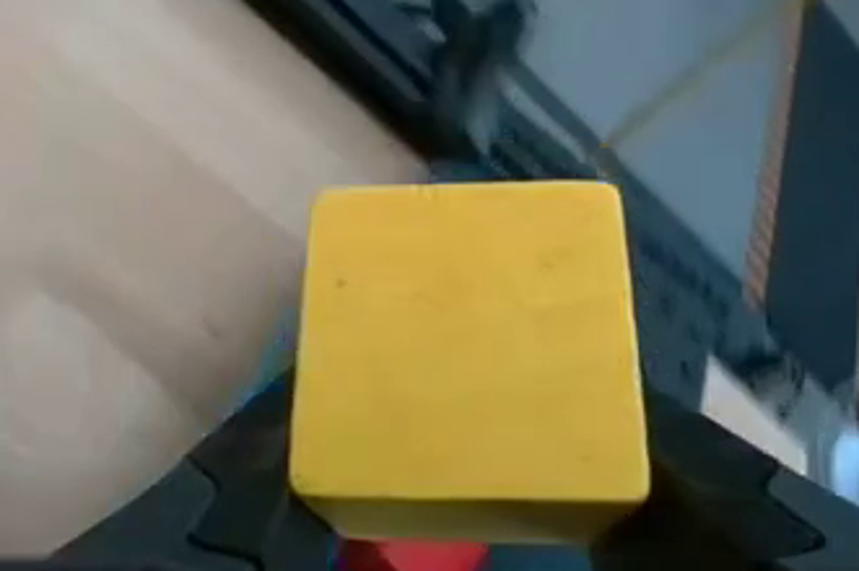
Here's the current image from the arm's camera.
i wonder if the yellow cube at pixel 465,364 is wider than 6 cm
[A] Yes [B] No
[B]

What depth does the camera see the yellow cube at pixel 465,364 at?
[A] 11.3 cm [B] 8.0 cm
[B]

